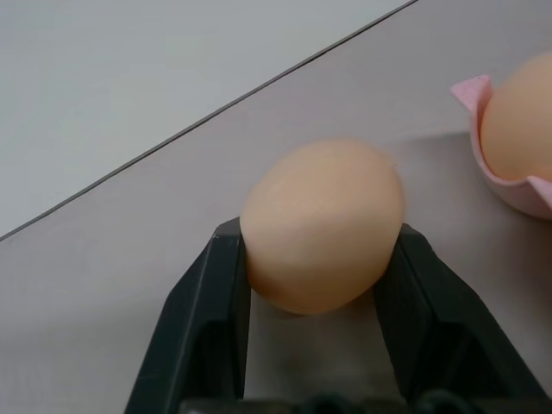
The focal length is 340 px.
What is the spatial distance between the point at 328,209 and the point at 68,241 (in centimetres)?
9.0

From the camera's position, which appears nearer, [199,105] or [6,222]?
[6,222]

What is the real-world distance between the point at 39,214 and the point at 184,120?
63 mm

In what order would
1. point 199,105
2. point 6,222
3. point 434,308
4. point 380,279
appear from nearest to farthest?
point 434,308
point 380,279
point 6,222
point 199,105

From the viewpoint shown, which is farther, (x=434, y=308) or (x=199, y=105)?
(x=199, y=105)

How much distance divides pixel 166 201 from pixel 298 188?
60mm

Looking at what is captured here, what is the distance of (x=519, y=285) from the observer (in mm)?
84

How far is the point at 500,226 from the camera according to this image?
94 millimetres

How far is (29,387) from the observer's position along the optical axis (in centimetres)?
8.7

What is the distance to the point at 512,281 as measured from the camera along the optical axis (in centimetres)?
8.5

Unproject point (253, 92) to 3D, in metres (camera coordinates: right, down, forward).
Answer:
(-0.010, -0.050, 0.145)

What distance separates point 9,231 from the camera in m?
0.115

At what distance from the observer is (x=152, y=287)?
3.79 inches

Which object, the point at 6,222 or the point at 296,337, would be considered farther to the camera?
the point at 6,222

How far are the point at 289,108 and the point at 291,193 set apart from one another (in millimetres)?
73

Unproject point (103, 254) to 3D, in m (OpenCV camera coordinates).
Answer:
(-0.055, 0.014, 0.108)

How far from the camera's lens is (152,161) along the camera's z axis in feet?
0.418

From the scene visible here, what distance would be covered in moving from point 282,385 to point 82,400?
5.0 centimetres

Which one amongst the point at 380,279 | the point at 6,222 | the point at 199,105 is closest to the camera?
the point at 380,279

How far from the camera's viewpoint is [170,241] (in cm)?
10.6

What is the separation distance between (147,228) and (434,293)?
8.6 centimetres

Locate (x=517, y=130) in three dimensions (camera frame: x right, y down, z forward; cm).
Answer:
(5.6, -1.8, 7.8)

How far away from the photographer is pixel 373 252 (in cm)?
7.3
